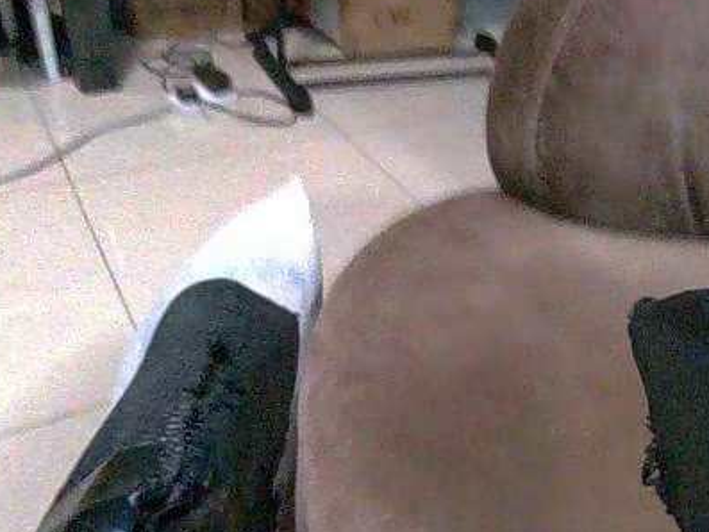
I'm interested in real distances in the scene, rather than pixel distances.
Operator: How far do you reckon point <15, 322> is from point <511, 227>?
Robot: around 78.1 centimetres
Operator: Estimate, in the real 3D scene, the distance from point <602, 445> to point <572, 182>.
Robot: around 28.9 centimetres
Operator: Checking: how far is point <550, 277> from point <450, 447>?
Robot: around 18.4 centimetres
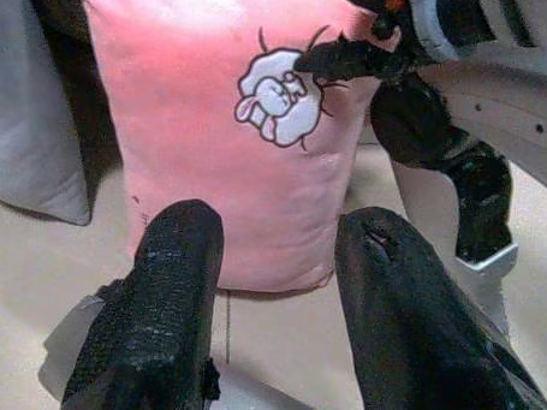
Operator: How far do you reckon point <340, 202> is from point <3, 172>?
Robot: around 40.9 centimetres
Operator: Estimate, in the real 3D scene, the distance from point <10, 272> to point <232, 7>.
Robot: around 49.0 centimetres
Operator: Checking: how far is point <177, 271> from point <541, 101>?
Robot: around 32.0 centimetres
